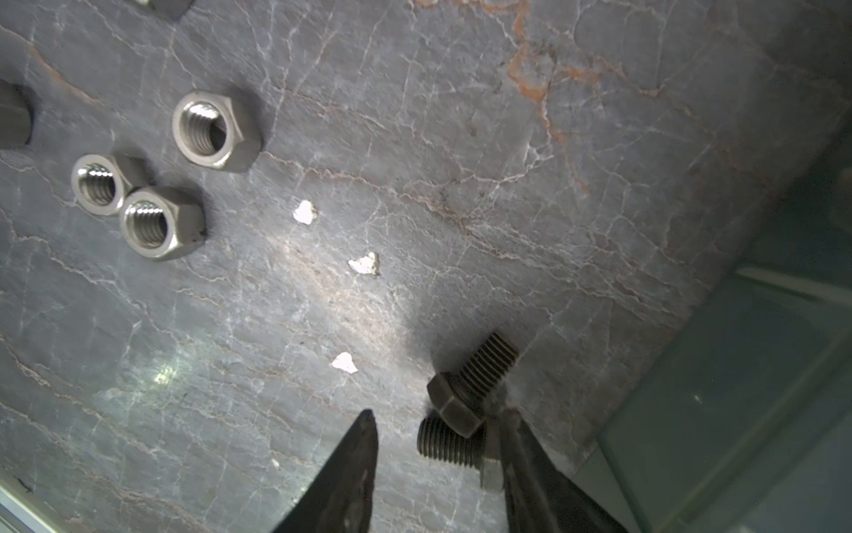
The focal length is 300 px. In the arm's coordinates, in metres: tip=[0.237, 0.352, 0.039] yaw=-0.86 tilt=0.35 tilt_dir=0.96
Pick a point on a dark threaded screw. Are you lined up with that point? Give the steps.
Dark threaded screw: pixel (442, 445)
Where the gripper would land: (435, 414)
Offset right in the picture: about 0.001 m
Offset up in the picture: about -0.017 m
Picture right, in the arm's axes = (cos(yaw), sin(yaw)) = (cos(-0.86), sin(-0.86)) = (0.652, -0.758)
Picture up, in the arm's axes = (-sin(yaw), cos(yaw)) = (0.758, 0.652)
Move = offset right * picture right + offset up * picture up = 0.001 * (0.652, -0.758) + (-0.017) * (0.758, 0.652) = (-0.012, -0.012) m
Goal = tip + move = (0.237, 0.352) + (-0.012, -0.012) = (0.225, 0.340) m
Distance to move = sqrt((-0.012)^2 + (-0.012)^2) = 0.017 m
Lined up (within 0.02 m)? 0.017 < 0.02, so yes
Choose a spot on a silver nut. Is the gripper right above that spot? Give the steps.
Silver nut: pixel (214, 126)
Where the gripper would land: (435, 414)
Offset right in the picture: about -0.087 m
Offset up in the picture: about 0.093 m
Picture right, in the arm's axes = (cos(yaw), sin(yaw)) = (cos(-0.86), sin(-0.86)) = (0.652, -0.758)
Picture up, in the arm's axes = (-sin(yaw), cos(yaw)) = (0.758, 0.652)
Move = offset right * picture right + offset up * picture up = -0.087 * (0.652, -0.758) + 0.093 * (0.758, 0.652) = (0.014, 0.127) m
Goal = tip + move = (0.237, 0.352) + (0.014, 0.127) = (0.251, 0.479) m
Distance to move = sqrt(0.014^2 + 0.127^2) = 0.128 m
Lined up (within 0.02 m)? 0.128 >= 0.02, so no
